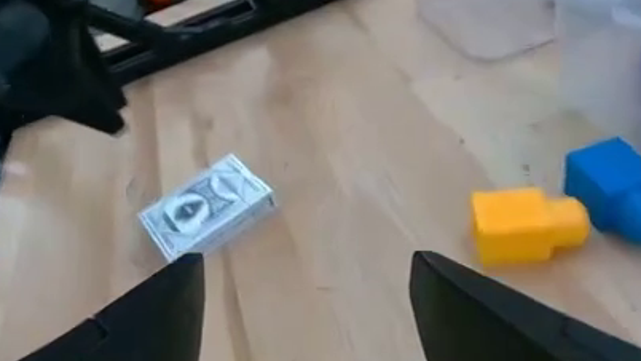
If the image were cropped to keep only x < width / 2, would the blue brick near (613,181) be cut out?
Options: yes | no
yes
If the blue brick near (613,181) slid sideways at a constant speed, which way, left or right, would get it out of the photo sooner?
Options: left | right
right
